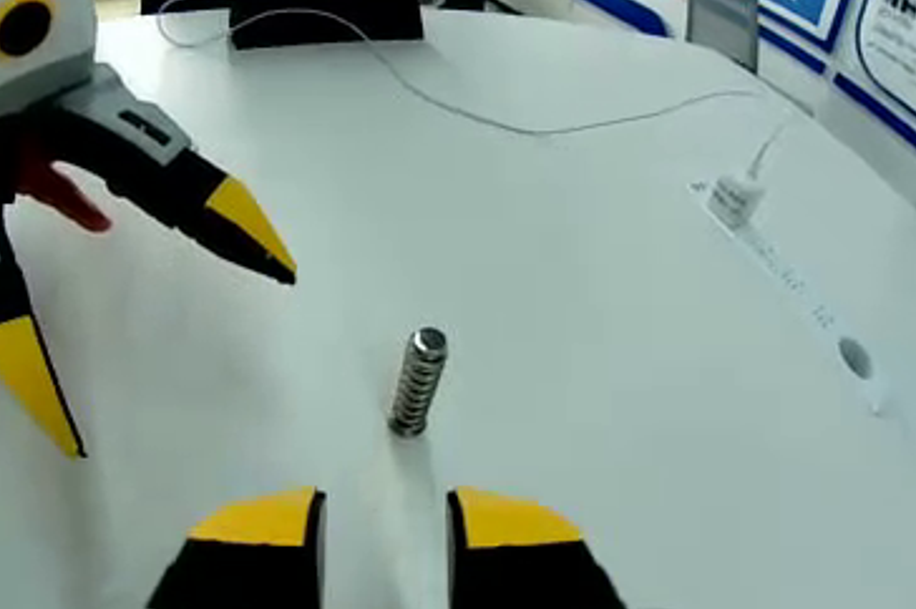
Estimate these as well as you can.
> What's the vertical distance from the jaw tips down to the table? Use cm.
7.0 cm.
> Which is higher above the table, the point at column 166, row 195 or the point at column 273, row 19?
The point at column 166, row 195.
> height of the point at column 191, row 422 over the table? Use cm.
0.0 cm.
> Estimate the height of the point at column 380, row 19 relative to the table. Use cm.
2.4 cm.
